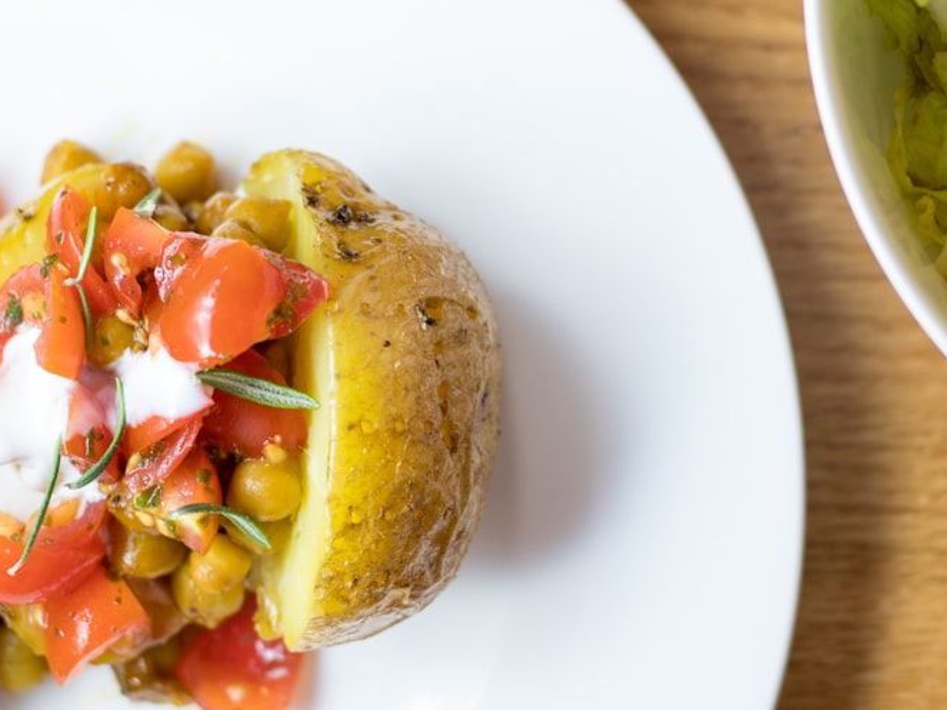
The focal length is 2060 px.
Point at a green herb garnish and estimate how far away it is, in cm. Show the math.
Position in the image: (40, 507)
Edges: (13, 575), (63, 436)
Apparent span = sqrt((63 - 13)^2 + (575 - 436)^2) = 148 px
True span: about 2.2 cm
Distance from the camera = focal length * true span / apparent span = 2060 * 2.2 / 148 = 30.6 cm
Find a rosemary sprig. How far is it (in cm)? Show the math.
Position in the image: (80, 276)
Edges: (84, 349), (90, 206)
Apparent span = sqrt((90 - 84)^2 + (349 - 206)^2) = 143 px
True span: about 2.2 cm
Distance from the camera = focal length * true span / apparent span = 2060 * 2.2 / 143 = 31.7 cm
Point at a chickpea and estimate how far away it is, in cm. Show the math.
Position in the image: (212, 582)
Edges: (187, 616), (237, 546)
Apparent span = sqrt((237 - 187)^2 + (616 - 546)^2) = 86 px
True span: about 1.4 cm
Distance from the camera = focal length * true span / apparent span = 2060 * 1.4 / 86 = 33.5 cm
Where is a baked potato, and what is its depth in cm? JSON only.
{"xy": [296, 332], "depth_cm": 32.5}
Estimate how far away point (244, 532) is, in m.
0.318
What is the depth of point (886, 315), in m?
0.350
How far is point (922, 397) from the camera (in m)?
0.349
